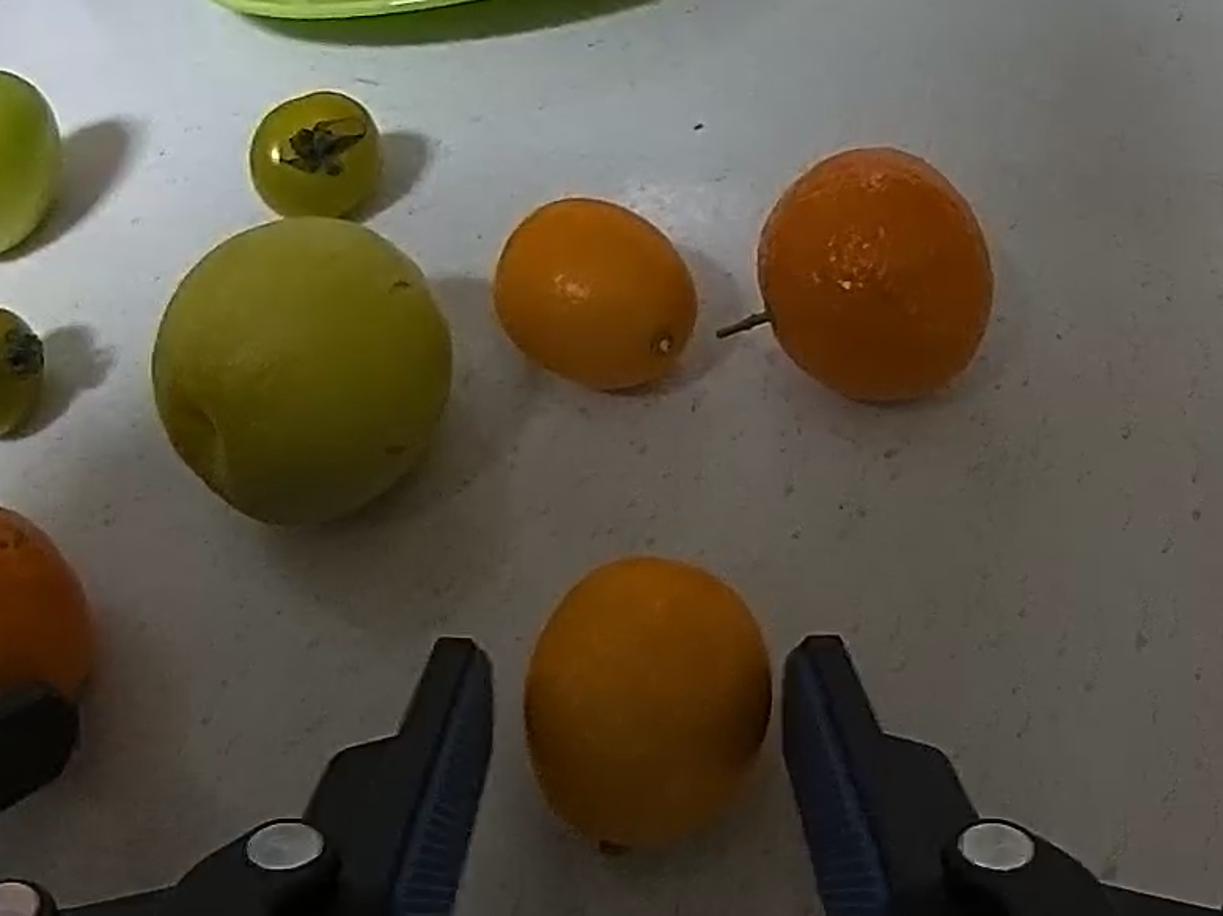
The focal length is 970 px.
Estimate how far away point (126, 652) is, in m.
0.152
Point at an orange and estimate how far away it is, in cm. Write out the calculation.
Pixel: (653, 665)
Opposite edges: (525, 702), (771, 702)
Size in pixels = 771 - 525 = 246 px
Physical size ~ 3.0 cm
Depth = focal length * physical size / size in pixels = 970 * 3.0 / 246 = 11.8 cm
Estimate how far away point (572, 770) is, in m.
0.110
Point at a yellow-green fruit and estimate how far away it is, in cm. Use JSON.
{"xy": [304, 360], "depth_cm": 13.3}
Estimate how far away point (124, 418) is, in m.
0.184
